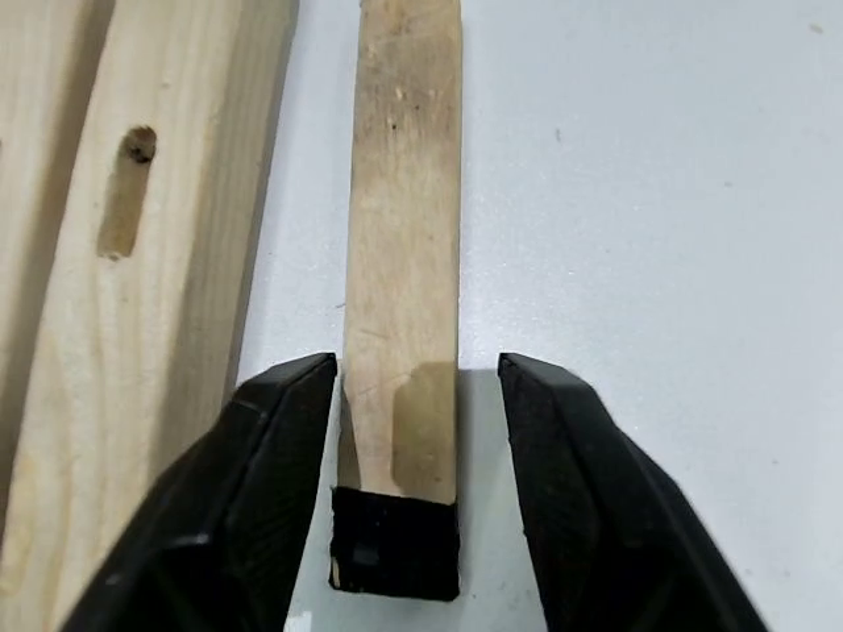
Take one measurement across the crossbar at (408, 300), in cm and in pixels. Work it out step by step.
Actual span ≈ 2.7 cm
Opposite edges: (346, 300), (457, 300)
Apparent span = 457 − 346 = 111 px
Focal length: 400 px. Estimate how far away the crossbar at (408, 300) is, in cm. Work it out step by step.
Depth = focal length × actual span ÷ apparent span = 400 × 2.7 ÷ 111 = 9.7 cm
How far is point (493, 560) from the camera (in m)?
0.100
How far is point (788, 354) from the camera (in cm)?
10.4
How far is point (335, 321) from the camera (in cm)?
11.4
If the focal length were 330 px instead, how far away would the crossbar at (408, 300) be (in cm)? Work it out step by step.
Depth = focal length × actual span ÷ apparent span = 330 × 2.7 ÷ 111 = 8.0 cm
